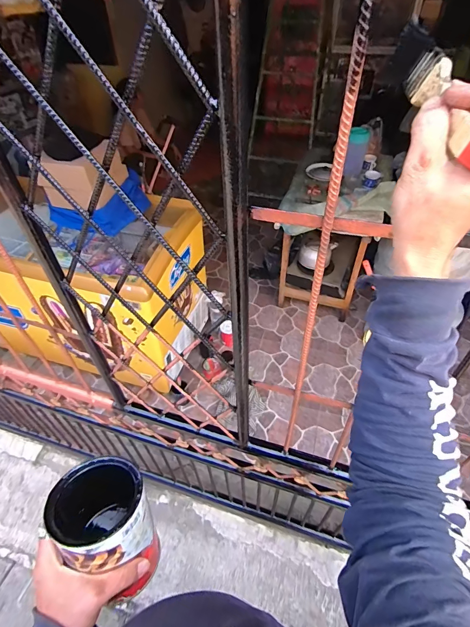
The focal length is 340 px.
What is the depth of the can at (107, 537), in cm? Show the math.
Edges: (111, 457), (111, 602)
Real size ≈ 16.9 cm
Size in the image = 602 - 457 = 145 px
Depth = focal length * real size / size in the image = 340 * 16.9 / 145 = 39.6 cm
